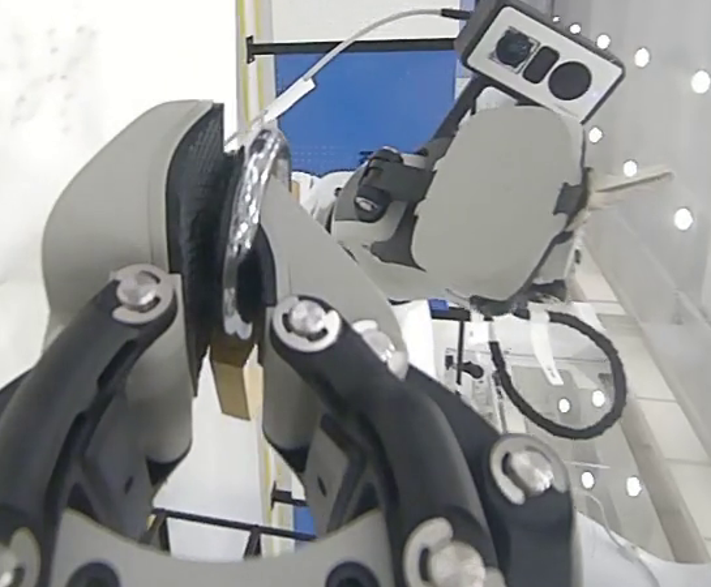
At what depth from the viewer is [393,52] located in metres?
2.959

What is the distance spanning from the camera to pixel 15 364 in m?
0.319

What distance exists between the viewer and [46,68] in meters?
0.294

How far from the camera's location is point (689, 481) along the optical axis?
6957 mm

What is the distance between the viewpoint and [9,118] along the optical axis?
271 mm

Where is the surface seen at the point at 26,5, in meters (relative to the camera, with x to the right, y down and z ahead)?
(-0.162, -0.140, 0.268)

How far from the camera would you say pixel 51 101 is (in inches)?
11.99

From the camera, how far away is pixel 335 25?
115.65 inches

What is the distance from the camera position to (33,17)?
0.274 meters

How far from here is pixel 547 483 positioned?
8.7 cm
